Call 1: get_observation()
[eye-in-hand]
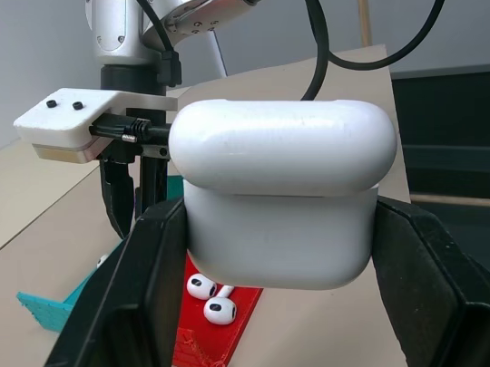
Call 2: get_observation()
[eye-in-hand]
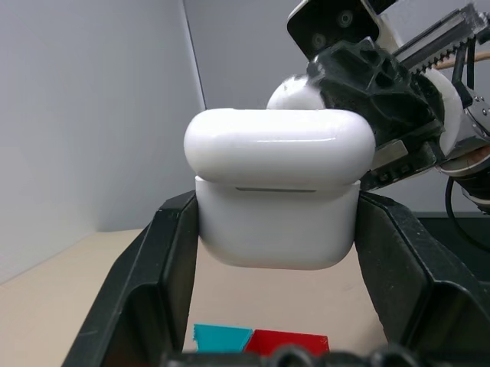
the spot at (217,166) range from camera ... 7.6 centimetres.
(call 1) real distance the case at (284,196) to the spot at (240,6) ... 21.1 centimetres.
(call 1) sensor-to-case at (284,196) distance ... 8.7 centimetres.
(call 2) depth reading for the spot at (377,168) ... 12.4 centimetres.
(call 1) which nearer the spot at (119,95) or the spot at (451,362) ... The spot at (451,362).
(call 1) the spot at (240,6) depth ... 25.3 centimetres.
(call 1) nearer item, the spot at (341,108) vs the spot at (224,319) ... The spot at (341,108).
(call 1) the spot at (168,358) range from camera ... 7.4 centimetres.
